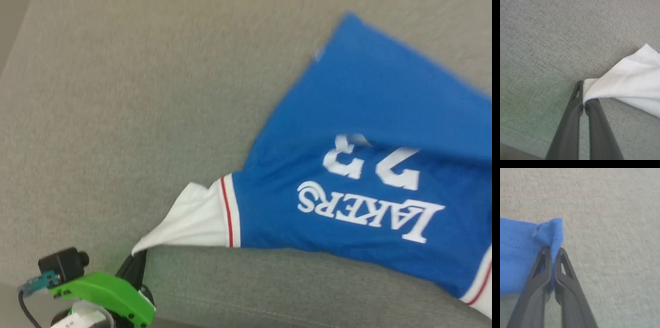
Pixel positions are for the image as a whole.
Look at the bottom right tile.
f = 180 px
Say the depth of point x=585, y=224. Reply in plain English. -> From the viewpoint of this photo, point x=585, y=224 is 16.3 cm away.
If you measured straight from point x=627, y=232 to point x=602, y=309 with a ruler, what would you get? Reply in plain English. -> The distance from point x=627, y=232 to point x=602, y=309 is 7.7 cm.
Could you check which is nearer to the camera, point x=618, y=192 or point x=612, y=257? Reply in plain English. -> Comparing point x=618, y=192 with point x=612, y=257, the nearer to the camera is point x=612, y=257.
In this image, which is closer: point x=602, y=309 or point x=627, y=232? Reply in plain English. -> Looking at point x=602, y=309 and point x=627, y=232, what sits nearer the lens is point x=602, y=309.
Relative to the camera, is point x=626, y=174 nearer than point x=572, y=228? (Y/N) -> N
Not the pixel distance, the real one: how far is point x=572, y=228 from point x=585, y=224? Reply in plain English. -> The real-world distance between point x=572, y=228 and point x=585, y=224 is approximately 1.4 cm.
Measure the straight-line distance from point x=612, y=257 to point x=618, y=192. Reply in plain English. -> Taking depth into account, point x=612, y=257 and point x=618, y=192 are 8.3 cm apart.
